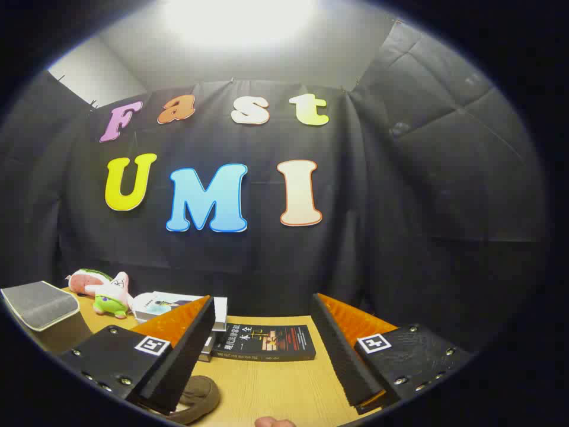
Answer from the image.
Say the depth of the white book @ column 166, row 303. Report lengths in cm. Answer in JSON.
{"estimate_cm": 39.5}
How far back from the lens is the spot at pixel column 283, row 258 in cm? Answer in JSON.
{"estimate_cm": 76.1}
need distance the white book @ column 166, row 303 to the black book @ column 267, row 343
Report lengths in cm. Answer in JSON.
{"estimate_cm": 29.5}
Tell me the distance between the camera and the spot at pixel column 221, row 100. Report lengths in cm. Answer in JSON.
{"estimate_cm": 86.3}
Tell me the distance from the viewpoint to the spot at pixel column 250, row 161. Report lengths in cm. Answer in JSON.
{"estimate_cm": 81.7}
